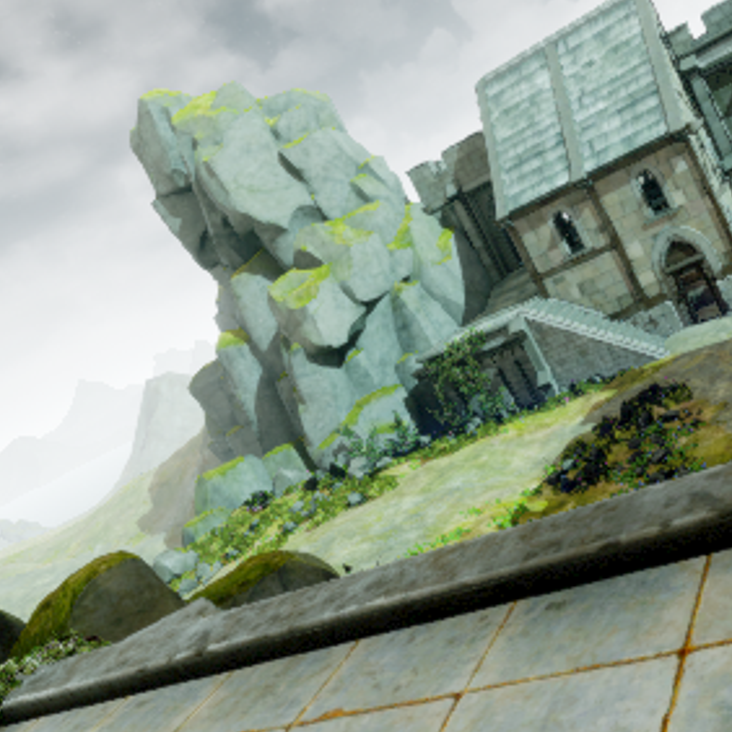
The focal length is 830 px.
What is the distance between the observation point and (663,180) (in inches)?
1215

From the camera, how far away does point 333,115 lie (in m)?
43.4

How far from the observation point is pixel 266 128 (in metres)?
41.9

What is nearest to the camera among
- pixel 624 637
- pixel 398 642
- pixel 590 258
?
pixel 624 637

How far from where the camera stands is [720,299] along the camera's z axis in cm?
3130

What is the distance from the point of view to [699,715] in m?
3.24

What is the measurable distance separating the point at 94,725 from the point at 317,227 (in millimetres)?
33335

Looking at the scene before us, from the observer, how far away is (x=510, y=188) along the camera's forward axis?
34.9 meters

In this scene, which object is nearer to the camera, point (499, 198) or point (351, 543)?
point (351, 543)

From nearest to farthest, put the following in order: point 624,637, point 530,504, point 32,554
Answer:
point 624,637
point 530,504
point 32,554

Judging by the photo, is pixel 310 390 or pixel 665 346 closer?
pixel 665 346

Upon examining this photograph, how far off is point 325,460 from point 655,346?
15516 mm

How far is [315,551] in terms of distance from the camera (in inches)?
1049

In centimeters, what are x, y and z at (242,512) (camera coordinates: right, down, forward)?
(-495, 618, 3720)

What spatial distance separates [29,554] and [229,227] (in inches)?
1923

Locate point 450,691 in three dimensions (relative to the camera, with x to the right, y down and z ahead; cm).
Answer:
(48, 176, 455)

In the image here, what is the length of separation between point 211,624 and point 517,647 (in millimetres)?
3435

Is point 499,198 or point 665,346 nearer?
point 665,346

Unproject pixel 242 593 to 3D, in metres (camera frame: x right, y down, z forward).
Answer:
(-1.91, 3.71, 14.38)

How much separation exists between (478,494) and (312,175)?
826 inches

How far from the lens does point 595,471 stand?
74.2 ft

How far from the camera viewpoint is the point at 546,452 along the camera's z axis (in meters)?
28.0

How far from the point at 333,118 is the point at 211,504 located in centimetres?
2003
